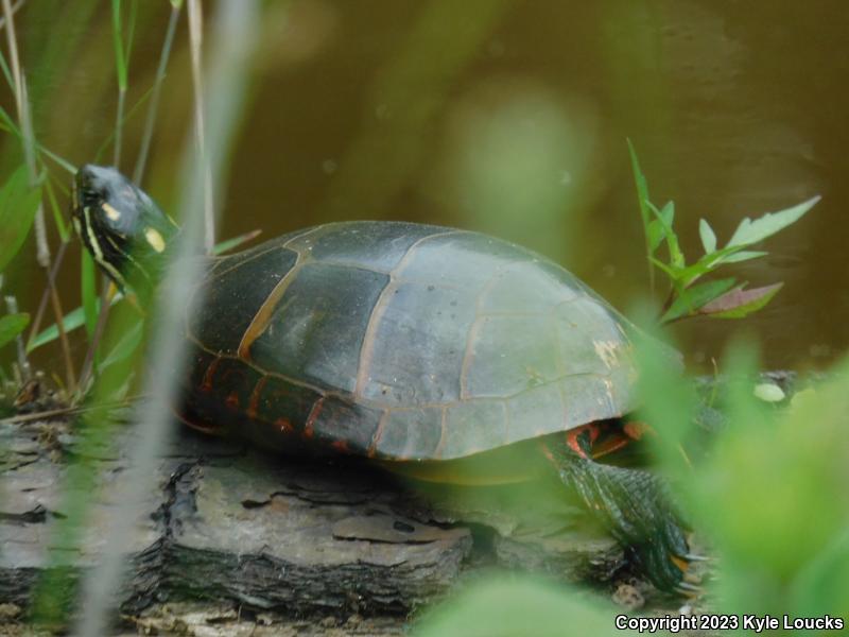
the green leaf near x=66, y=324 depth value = 50.6 cm.
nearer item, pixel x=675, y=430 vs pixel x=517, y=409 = Pixel x=675, y=430.
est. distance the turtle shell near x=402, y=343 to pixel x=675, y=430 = 19.4 cm.
